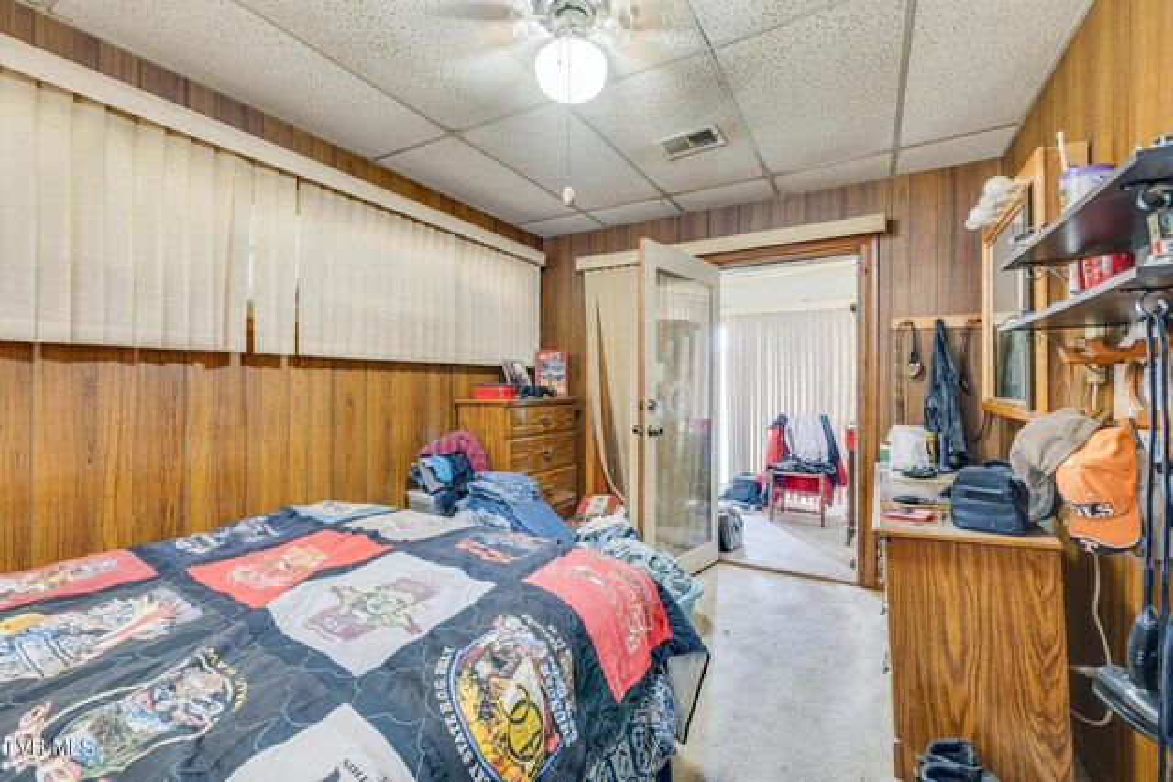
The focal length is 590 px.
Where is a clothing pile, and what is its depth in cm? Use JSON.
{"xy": [640, 555], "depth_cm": 222.4}
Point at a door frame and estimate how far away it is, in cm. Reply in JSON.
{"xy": [864, 376], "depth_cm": 295.6}
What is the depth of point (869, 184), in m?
2.927
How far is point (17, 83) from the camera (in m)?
1.725
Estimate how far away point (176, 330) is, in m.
2.030
